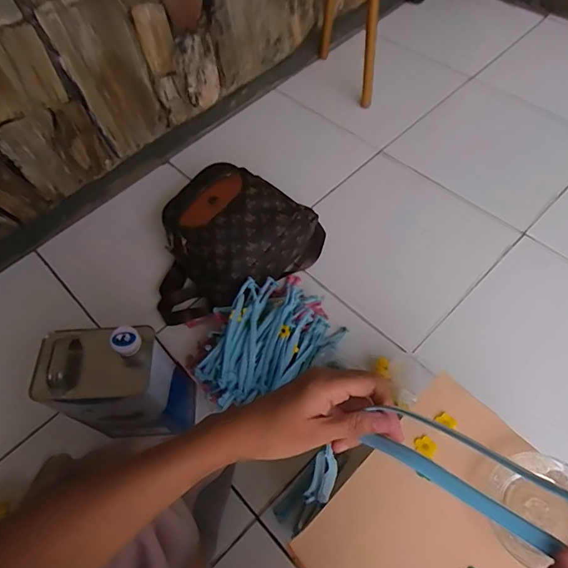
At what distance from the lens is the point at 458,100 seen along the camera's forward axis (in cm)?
115.7

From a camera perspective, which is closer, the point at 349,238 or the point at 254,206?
the point at 254,206

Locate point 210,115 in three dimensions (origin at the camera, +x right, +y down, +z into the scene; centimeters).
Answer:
(-19.2, -44.0, 111.2)

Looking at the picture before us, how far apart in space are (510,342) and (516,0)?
43.90 inches

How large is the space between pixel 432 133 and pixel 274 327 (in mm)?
728

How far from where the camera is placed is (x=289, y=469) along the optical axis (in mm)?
701

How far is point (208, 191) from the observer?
0.844 metres

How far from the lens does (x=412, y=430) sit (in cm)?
48.8

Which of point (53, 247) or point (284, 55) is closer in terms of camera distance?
point (53, 247)

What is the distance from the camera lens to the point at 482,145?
1101 mm

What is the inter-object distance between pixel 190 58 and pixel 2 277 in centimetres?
66.4

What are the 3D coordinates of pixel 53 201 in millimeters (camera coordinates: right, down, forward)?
(-518, -184, 942)

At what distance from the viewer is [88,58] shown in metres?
0.852

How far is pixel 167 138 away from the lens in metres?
1.075

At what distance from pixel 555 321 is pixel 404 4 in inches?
43.68

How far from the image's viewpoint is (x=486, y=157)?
1.076 meters

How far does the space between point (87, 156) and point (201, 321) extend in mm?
472

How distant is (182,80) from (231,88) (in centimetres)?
15.0

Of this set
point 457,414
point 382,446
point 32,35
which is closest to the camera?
point 382,446

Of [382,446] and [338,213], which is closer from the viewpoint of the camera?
[382,446]

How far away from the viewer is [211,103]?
1102mm

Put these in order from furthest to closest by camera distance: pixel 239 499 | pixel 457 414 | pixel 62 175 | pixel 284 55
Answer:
pixel 284 55 → pixel 62 175 → pixel 239 499 → pixel 457 414

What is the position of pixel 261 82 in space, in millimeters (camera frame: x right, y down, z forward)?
(-61, -556, 1178)
